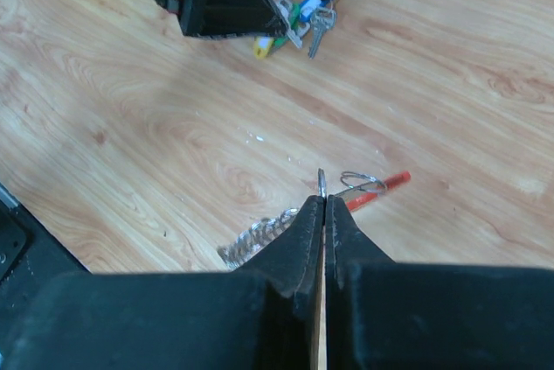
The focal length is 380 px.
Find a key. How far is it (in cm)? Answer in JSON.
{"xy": [323, 17], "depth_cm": 37.4}
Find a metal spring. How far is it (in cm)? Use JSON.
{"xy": [264, 230], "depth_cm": 34.5}
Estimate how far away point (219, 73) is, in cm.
39.8
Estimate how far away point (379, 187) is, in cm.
32.7
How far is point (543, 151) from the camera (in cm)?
30.0
